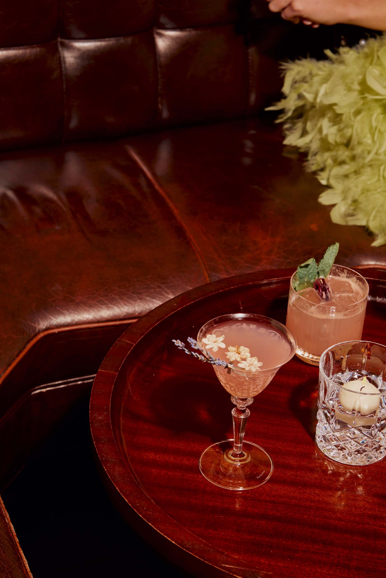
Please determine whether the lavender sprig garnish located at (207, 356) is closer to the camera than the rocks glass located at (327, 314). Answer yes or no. Yes.
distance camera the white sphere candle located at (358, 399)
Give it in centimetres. About 87.8 centimetres.
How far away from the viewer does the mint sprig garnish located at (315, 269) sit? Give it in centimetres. About 99.4 centimetres.
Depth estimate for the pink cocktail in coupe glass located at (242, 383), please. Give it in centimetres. About 86.1 centimetres.
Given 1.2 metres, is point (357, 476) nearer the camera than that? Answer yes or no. Yes.
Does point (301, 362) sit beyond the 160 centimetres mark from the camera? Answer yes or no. No.
